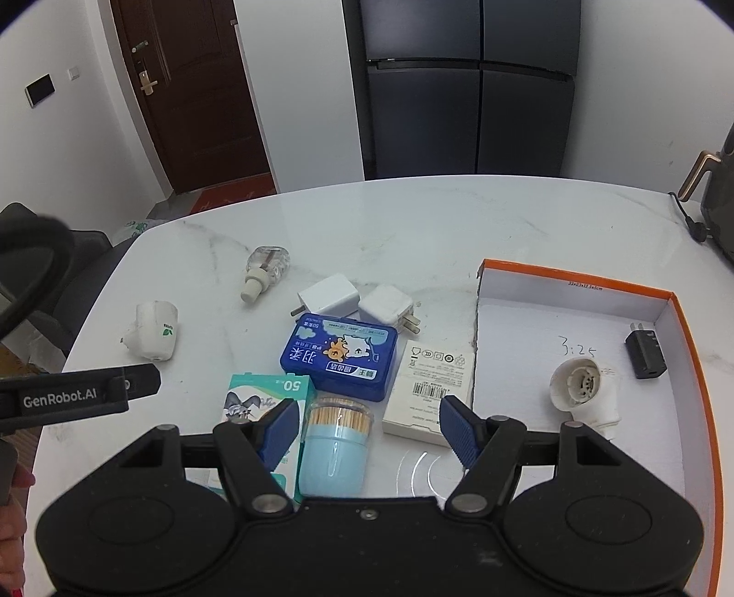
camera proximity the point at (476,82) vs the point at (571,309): The point at (571,309).
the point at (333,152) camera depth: 114.3 centimetres.
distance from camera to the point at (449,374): 26.2 centimetres.
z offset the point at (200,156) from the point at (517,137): 77.5 centimetres.
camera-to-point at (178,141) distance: 176.5 centimetres.
